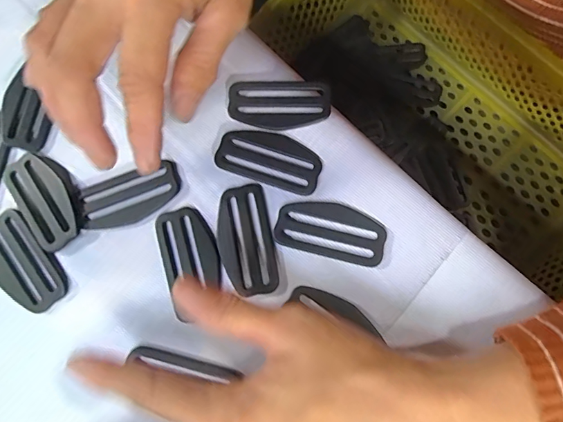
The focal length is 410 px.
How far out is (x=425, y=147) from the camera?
0.387 metres

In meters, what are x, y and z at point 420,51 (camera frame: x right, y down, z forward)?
(0.141, -0.162, 0.391)

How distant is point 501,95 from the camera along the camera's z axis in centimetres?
36.4

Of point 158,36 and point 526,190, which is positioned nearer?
point 158,36

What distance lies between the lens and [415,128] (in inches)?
15.42

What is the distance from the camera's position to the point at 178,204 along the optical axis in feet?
0.777

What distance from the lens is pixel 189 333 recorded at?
0.734 feet

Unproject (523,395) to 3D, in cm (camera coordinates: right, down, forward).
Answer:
(8.8, 6.7, 14.4)

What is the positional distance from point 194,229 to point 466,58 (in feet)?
0.975

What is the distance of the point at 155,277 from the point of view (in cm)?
23.4

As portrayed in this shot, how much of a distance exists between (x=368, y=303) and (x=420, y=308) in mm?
27

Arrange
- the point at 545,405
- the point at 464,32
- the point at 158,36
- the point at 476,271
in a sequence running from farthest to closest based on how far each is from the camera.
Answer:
the point at 464,32 > the point at 476,271 > the point at 158,36 > the point at 545,405

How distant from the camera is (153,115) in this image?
0.185m

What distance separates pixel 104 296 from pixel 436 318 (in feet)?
0.576

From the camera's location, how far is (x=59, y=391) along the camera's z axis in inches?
9.11

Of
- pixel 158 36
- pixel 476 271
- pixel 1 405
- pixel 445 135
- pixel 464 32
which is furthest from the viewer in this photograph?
pixel 445 135

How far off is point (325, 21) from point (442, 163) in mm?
188

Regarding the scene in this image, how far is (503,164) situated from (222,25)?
0.299 metres

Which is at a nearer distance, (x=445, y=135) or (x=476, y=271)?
(x=476, y=271)

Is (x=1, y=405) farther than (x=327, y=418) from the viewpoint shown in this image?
Yes

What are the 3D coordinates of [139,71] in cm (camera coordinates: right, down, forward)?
(-5.8, -5.9, 17.5)

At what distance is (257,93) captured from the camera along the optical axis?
24.1cm

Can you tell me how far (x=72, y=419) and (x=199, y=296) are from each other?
10.8cm
